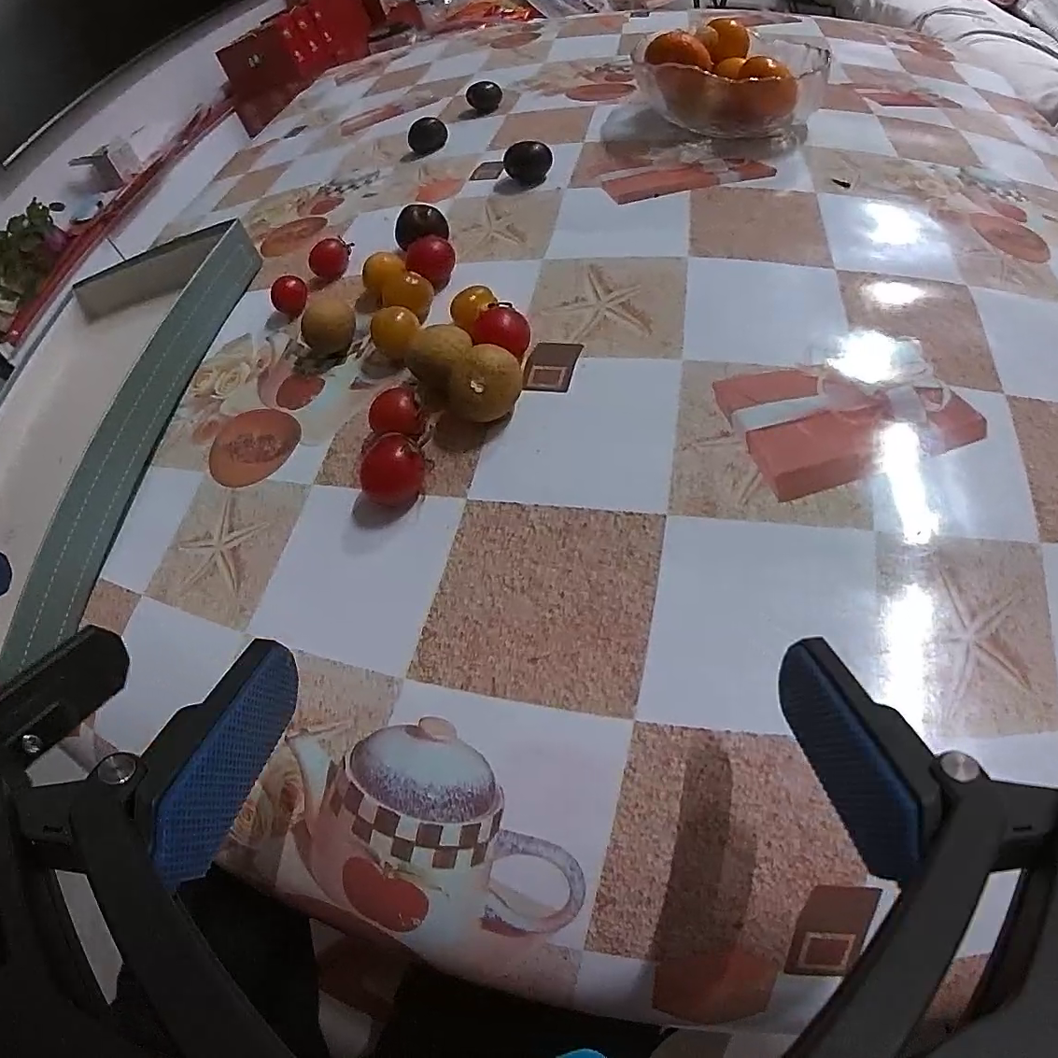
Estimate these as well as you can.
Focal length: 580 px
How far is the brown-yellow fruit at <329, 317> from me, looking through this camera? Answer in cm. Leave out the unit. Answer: 23.2
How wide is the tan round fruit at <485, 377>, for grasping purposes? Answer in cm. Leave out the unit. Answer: 2.4
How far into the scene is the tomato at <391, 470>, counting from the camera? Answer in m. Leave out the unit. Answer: 0.184
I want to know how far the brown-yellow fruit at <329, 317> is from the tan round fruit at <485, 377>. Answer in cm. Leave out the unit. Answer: 9.3
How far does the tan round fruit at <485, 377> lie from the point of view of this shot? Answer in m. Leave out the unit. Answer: 0.189
